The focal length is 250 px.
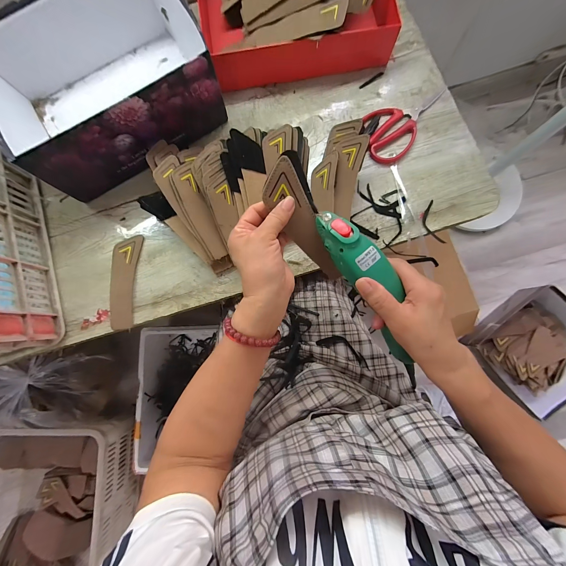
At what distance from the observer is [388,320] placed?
0.810ft

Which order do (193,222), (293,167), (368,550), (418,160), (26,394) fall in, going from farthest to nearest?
(26,394) → (418,160) → (193,222) → (293,167) → (368,550)

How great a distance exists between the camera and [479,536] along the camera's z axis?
6.40 inches

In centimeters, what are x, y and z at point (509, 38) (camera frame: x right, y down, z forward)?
(80.3, -86.6, 89.6)

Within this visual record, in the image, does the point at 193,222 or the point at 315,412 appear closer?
the point at 315,412

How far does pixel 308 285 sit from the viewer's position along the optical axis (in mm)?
434

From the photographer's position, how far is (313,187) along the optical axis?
0.410 m

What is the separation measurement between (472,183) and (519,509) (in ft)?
1.449

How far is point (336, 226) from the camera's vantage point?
256mm

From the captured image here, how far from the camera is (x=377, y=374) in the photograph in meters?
0.410

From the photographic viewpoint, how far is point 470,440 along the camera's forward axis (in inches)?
9.61

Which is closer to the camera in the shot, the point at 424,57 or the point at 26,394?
the point at 424,57

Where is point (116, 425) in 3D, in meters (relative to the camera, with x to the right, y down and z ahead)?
(-0.526, 0.450, 0.798)

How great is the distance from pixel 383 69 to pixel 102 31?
0.536 metres

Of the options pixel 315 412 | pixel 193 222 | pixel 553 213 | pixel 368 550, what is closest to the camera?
pixel 368 550

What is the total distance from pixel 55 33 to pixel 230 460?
0.744m

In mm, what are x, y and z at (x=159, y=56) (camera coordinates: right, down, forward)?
(-246, -451, 502)

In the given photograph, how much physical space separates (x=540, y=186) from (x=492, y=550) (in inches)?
55.33

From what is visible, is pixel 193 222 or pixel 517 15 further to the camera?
pixel 517 15

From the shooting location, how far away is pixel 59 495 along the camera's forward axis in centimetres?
79.6

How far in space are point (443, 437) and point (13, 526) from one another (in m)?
1.431

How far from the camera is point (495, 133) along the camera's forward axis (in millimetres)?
1026

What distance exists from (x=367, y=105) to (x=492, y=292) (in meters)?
0.852
